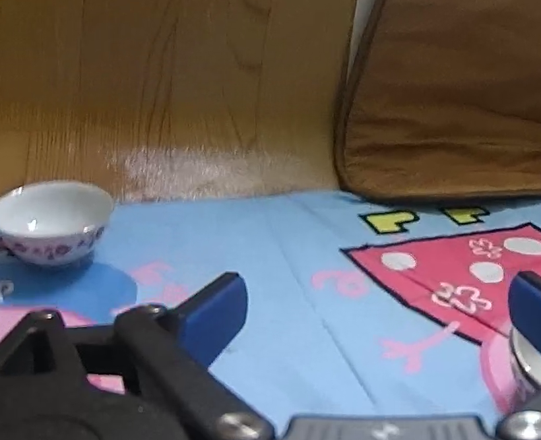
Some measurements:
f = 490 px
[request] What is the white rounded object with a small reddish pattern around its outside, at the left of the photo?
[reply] It is a small bowl.
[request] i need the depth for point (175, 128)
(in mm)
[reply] approx. 464 mm
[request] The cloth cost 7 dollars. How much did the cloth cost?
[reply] The cloth cost 7 dollars.
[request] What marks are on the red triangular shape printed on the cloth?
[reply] It has pale oval spots and pink squiggly markings on it.
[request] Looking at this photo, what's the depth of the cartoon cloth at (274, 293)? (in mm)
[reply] approx. 324 mm
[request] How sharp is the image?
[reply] Slightly soft and grainy.
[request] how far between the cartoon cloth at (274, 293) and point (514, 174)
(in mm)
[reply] approx. 364 mm
